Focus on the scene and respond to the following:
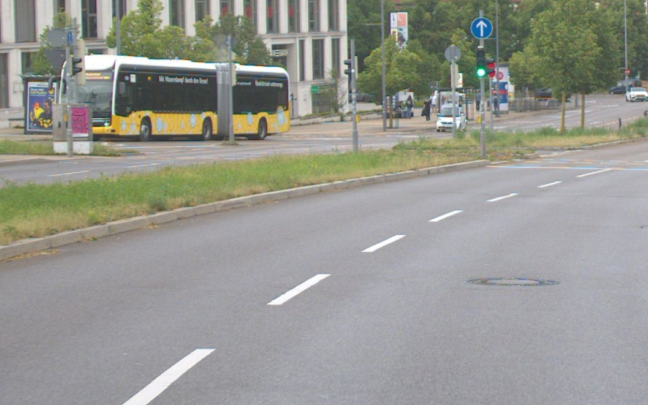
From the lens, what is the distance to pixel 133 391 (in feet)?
37.7

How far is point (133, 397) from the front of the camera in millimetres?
11340

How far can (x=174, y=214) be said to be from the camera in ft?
89.3

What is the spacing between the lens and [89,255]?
70.8 feet

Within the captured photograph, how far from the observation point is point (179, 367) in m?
12.5

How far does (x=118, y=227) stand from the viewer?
80.0 feet

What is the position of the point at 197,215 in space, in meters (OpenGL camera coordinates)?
(-1.67, -0.17, -27.87)

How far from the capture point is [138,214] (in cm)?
2635

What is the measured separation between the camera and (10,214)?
83.8ft

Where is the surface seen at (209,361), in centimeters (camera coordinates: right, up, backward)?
(-69, -96, -1286)

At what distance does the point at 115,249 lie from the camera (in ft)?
74.9
